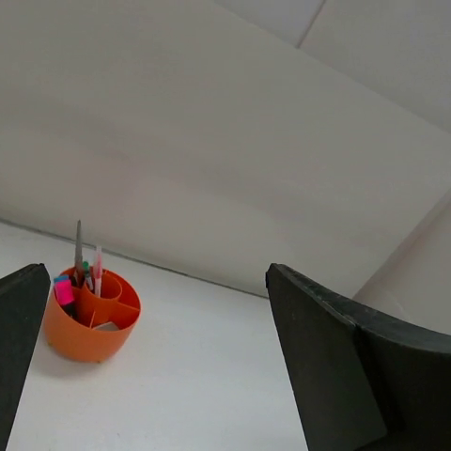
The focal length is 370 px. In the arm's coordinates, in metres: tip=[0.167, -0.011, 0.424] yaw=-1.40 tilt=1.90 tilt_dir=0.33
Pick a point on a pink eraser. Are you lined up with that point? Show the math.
Pink eraser: at (63, 291)
Going straight down, the gripper lands: below the picture
Error right in the picture ≈ -0.037 m
Error up in the picture ≈ 0.311 m
Picture right, in the arm's axes = (cos(yaw), sin(yaw)) = (cos(-1.40), sin(-1.40)) = (0.170, -0.985)
Picture up, in the arm's axes = (-sin(yaw), cos(yaw)) = (0.985, 0.170)
Move = error right × picture right + error up × picture up = -0.037 × (0.170, -0.985) + 0.311 × (0.985, 0.170) = (0.300, 0.089) m
Goal = tip + move = (0.167, -0.011) + (0.300, 0.089) = (0.467, 0.078) m
Distance to move = √(0.300² + 0.089²) = 0.313 m
Lined up (within 0.02 m)? 0.313 ≥ 0.02, so no
